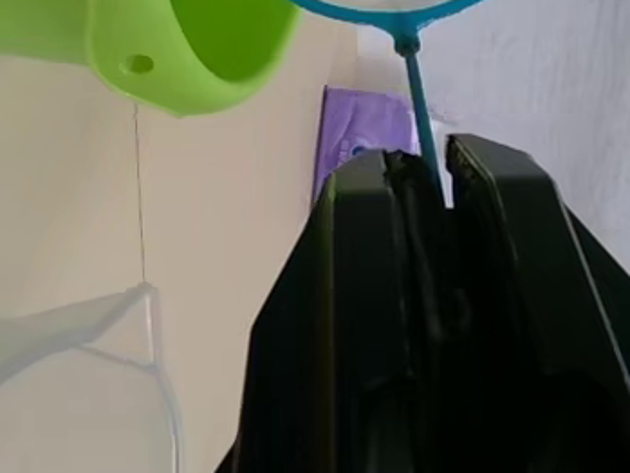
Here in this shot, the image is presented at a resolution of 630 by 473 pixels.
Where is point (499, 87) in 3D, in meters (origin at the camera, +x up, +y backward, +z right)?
(0.149, -0.691, 0.185)

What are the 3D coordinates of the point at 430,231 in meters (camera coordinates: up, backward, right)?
(0.001, -0.073, 0.012)

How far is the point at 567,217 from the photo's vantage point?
0.221 ft

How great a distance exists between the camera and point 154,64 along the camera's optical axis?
0.162 m

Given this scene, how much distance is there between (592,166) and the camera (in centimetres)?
68.8

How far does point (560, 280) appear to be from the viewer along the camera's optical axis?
0.200ft

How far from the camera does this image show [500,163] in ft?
0.249

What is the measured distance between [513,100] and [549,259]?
668 mm

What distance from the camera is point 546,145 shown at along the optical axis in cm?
69.4

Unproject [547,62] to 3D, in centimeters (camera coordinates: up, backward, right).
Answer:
(17.1, -67.1, 22.8)

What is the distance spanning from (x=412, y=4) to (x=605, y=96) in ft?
1.881

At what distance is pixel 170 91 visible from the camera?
0.172 meters

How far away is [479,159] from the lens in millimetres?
77

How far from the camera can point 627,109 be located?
658mm
